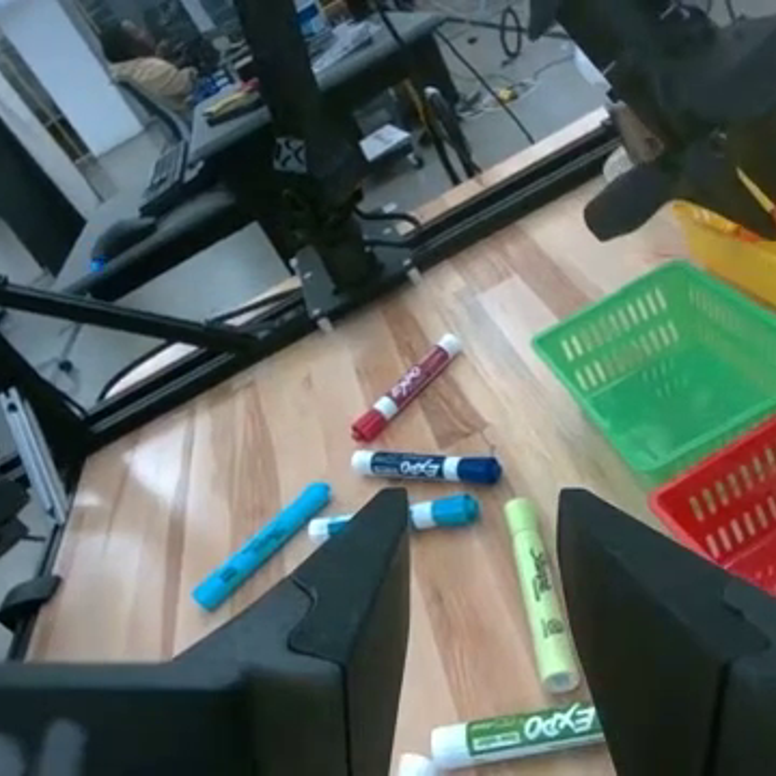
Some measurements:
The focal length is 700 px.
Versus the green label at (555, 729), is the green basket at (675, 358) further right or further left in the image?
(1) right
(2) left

1

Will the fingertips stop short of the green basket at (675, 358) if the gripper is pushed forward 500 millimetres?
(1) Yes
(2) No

2

